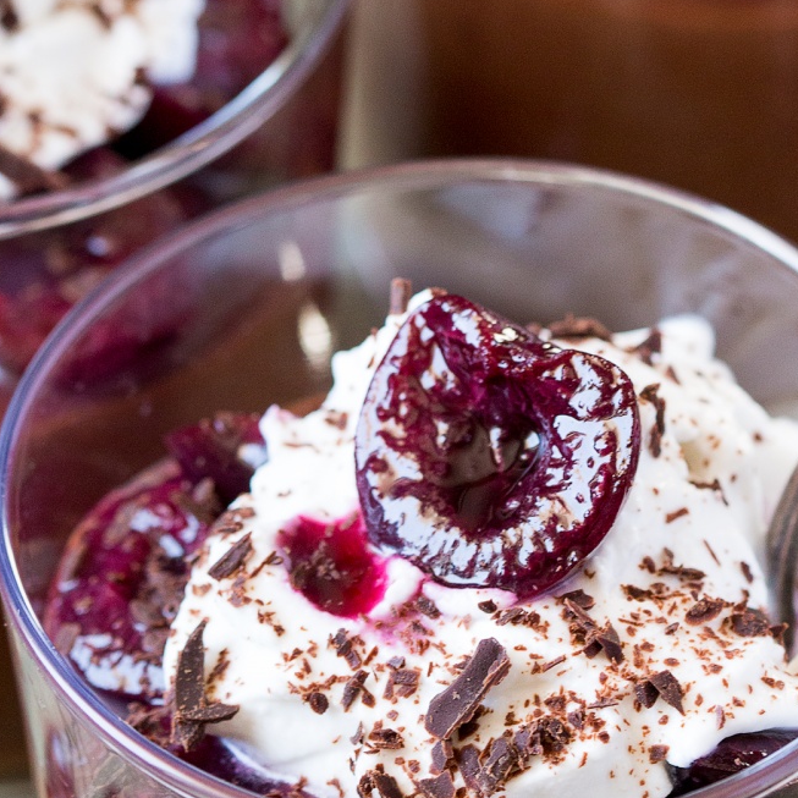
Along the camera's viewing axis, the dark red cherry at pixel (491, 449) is 0.245 m out.
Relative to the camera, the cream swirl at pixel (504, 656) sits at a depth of 0.228 m.
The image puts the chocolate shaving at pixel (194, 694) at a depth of 0.232 m.
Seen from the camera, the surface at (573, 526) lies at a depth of 0.232 m.
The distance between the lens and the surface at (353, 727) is 0.229 m.
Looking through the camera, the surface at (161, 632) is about 0.243 m away.
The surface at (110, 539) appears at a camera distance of 0.256 m.
